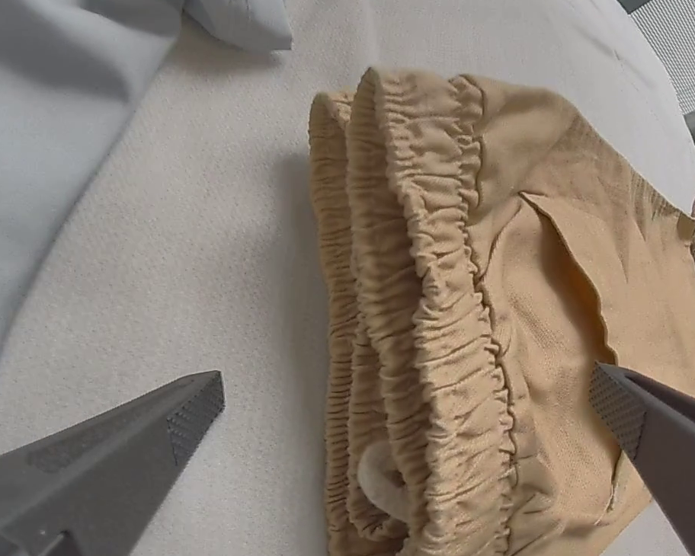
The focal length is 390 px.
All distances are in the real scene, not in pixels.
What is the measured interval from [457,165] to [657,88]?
37.19 inches

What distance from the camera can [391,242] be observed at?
91 mm

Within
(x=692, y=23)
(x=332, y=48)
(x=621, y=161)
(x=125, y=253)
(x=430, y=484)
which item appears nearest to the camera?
(x=430, y=484)

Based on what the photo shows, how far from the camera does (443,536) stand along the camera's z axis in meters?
0.077

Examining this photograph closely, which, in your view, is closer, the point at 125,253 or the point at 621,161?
the point at 125,253

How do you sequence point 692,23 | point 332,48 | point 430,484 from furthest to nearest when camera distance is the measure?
point 692,23 → point 332,48 → point 430,484

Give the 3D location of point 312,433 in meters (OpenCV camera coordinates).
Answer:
(-0.011, 0.046, 0.117)

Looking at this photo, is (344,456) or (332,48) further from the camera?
(332,48)

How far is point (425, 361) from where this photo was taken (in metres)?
0.084

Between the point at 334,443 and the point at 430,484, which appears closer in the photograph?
the point at 430,484

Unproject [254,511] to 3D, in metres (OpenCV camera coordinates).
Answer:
(-0.026, 0.064, 0.103)

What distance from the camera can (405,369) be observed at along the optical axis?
0.290 feet

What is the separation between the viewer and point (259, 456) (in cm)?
10.8

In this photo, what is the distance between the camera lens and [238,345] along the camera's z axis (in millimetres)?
112

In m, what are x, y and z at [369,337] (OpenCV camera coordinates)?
(0.005, 0.014, 0.092)

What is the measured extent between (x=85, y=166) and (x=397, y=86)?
0.273 feet

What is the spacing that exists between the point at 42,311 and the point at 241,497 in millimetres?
68

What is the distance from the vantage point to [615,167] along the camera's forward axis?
0.695 ft

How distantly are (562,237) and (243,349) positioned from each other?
0.117m

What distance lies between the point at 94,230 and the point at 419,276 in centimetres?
8.3

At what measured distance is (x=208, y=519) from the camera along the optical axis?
0.316 ft

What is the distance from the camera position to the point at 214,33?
11.4cm

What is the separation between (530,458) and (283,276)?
0.086 metres
